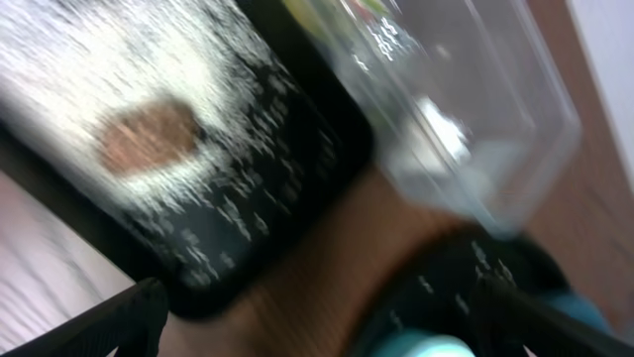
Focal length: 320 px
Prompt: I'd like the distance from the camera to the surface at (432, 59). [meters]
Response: It's about 0.321 meters away.

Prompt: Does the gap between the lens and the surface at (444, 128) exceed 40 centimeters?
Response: no

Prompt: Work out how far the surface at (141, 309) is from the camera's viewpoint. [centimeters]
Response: 8.1 centimeters or so.

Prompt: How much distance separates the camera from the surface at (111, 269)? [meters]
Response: 0.216 meters.

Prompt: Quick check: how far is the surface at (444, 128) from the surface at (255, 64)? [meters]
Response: Roughly 0.198 meters in a straight line.

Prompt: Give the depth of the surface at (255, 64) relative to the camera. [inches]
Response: 9.9 inches, roughly.

